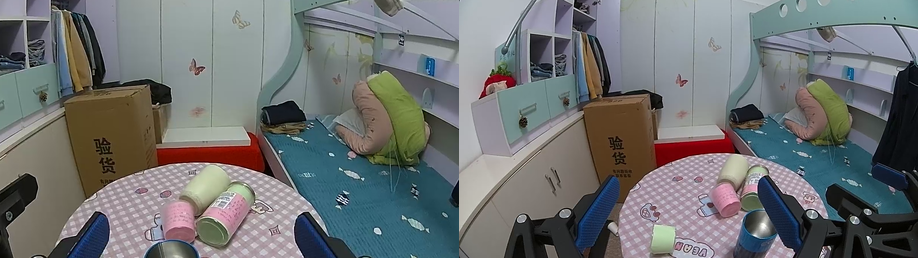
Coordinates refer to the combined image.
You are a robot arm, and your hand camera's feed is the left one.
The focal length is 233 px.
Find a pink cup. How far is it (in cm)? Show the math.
Location: (178, 220)
Opposite edges: (161, 221), (195, 221)
Span in the image = 195 - 161 = 34 px
True span ≈ 6.1 cm
Depth = focal length × true span / span in the image = 233 × 6.1 / 34 = 41.8 cm
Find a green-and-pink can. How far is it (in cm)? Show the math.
Location: (225, 214)
Opposite edges: (211, 203), (241, 224)
Span in the image = √((241 - 211)² + (224 - 203)²) = 37 px
True span ≈ 6.6 cm
Depth = focal length × true span / span in the image = 233 × 6.6 / 37 = 41.6 cm
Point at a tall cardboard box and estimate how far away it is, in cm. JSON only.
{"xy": [114, 135], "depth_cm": 116.7}
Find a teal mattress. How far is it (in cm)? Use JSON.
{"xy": [387, 190], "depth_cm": 90.2}
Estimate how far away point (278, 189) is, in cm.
55.3
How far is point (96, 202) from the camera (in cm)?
52.3
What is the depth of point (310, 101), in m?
1.787
